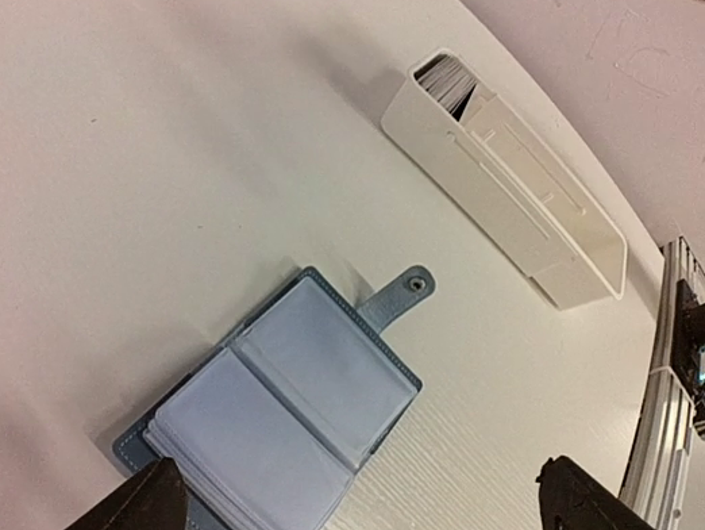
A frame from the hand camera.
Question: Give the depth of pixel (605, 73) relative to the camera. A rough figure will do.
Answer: 589 millimetres

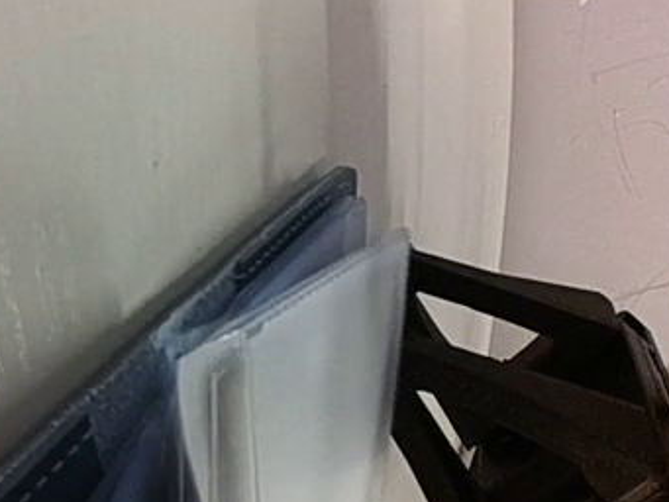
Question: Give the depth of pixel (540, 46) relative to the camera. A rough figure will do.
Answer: 652 millimetres

